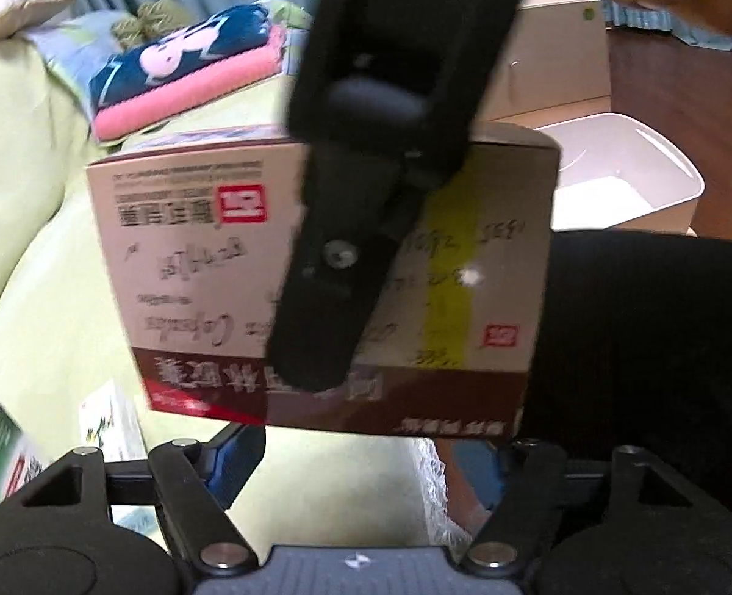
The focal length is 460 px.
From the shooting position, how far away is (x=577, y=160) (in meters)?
0.64

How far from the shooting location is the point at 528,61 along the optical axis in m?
0.67

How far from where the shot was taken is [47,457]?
0.29 meters

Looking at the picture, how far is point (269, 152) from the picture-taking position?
82mm

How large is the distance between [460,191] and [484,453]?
6.3 cm

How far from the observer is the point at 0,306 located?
1.841ft

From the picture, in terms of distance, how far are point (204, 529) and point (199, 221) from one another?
0.06 metres

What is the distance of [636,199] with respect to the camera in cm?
61.6

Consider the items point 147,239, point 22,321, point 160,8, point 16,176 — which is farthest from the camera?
point 160,8

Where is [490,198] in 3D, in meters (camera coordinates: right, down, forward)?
(0.022, -0.018, 0.079)

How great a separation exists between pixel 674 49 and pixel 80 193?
2555 millimetres

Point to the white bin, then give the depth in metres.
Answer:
(657, 160), 0.534 metres

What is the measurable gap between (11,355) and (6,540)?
549 millimetres

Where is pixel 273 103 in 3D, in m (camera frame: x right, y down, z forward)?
(-0.167, -0.355, 0.771)

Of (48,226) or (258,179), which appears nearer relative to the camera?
(258,179)

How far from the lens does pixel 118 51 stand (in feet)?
3.75

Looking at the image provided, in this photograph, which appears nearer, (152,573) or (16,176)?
(152,573)

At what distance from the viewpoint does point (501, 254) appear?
0.08 m
